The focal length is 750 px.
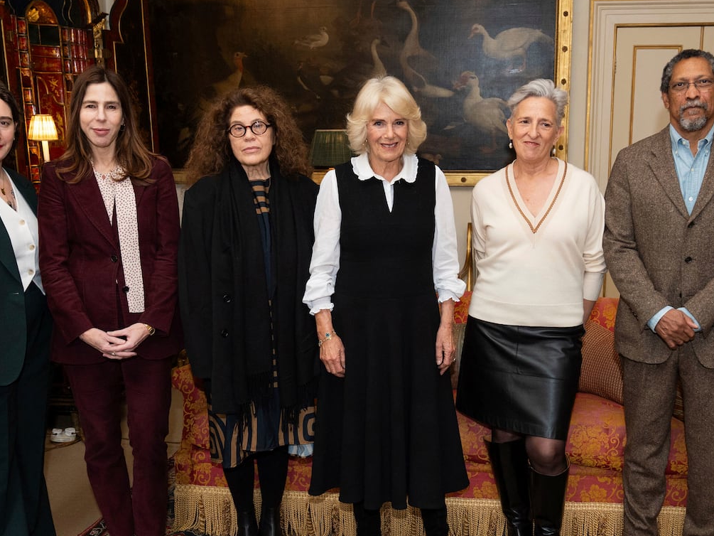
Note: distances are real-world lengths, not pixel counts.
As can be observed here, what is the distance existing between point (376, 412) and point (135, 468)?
38.5 inches

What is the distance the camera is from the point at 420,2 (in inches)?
224

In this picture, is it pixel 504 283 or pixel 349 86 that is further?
pixel 349 86

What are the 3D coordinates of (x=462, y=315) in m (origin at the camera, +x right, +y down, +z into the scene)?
(0.52, 0.23, 3.60)

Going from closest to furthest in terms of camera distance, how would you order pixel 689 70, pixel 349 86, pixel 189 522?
pixel 689 70 < pixel 189 522 < pixel 349 86

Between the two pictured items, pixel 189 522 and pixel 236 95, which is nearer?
pixel 236 95

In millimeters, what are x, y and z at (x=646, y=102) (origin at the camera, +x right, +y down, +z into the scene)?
(2212, -1259, 5632)

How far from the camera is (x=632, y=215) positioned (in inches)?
98.6

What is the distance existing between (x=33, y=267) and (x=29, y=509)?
0.97 m

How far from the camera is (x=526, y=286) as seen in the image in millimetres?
2449

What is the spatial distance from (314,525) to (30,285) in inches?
56.5

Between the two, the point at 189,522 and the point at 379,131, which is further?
the point at 189,522

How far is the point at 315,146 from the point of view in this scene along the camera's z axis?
16.7 ft

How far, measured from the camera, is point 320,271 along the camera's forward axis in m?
2.52

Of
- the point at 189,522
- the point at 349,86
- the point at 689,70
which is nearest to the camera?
the point at 689,70

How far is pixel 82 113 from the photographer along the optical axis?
8.54 feet

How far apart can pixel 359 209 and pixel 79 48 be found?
3.16 metres

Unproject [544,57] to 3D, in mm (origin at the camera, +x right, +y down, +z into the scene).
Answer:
(1413, -1575, 5611)

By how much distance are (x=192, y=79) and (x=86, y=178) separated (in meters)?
3.65

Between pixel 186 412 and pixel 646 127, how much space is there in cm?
418

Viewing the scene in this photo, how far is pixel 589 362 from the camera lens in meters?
3.18

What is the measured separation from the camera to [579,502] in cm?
288

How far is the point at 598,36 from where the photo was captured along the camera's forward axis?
18.4 feet
